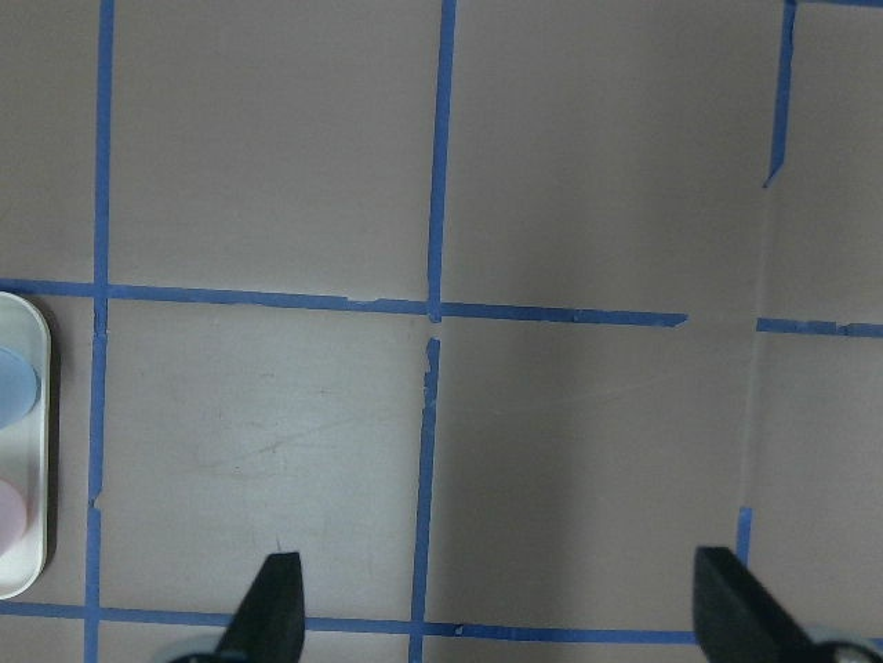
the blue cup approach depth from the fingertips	11.0 in
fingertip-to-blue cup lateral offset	left by 12.2 in
